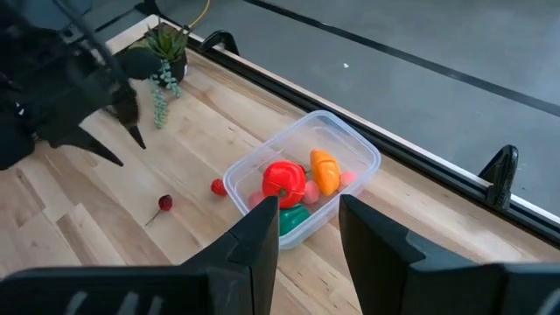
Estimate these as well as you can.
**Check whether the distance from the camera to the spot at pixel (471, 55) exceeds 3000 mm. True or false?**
false

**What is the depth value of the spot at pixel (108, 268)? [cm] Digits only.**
3.6

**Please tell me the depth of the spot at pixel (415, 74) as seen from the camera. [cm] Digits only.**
185.7

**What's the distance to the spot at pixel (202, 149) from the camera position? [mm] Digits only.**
494

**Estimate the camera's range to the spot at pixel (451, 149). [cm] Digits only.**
150.6

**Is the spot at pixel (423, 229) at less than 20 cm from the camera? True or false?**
false

